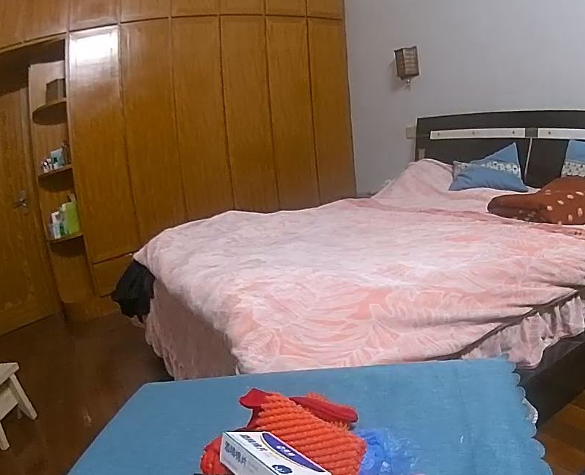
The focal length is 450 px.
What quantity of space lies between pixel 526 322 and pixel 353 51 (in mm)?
3273

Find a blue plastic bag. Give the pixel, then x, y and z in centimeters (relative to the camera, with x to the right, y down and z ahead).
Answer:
[389, 451], at (9.4, 21.5, 40.7)

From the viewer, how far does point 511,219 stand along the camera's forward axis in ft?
5.327

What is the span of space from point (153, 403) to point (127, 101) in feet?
9.290

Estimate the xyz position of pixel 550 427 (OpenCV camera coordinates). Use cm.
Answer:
(74.6, 53.9, 105.9)

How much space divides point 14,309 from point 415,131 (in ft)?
11.141

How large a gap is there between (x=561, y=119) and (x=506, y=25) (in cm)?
74.2

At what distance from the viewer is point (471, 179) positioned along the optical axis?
7.638 feet

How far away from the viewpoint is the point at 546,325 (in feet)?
3.491

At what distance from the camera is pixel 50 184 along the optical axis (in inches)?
118.09

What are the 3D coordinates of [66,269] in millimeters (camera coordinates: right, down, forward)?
(-1730, 137, 3096)

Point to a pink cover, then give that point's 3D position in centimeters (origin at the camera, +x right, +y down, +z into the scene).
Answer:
(399, 281), at (24.1, 9.7, 98.4)

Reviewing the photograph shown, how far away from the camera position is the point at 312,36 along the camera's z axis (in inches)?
141.13

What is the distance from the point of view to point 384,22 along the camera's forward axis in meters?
3.308

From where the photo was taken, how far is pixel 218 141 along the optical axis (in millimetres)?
3353

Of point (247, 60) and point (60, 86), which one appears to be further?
point (247, 60)

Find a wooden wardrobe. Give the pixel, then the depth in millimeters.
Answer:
[180,141], 3211 millimeters

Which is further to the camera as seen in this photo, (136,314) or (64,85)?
(64,85)

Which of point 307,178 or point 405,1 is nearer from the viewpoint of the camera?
point 405,1

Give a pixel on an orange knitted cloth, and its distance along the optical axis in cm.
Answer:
[320, 433], 38.5 cm

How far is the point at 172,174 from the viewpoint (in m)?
3.220
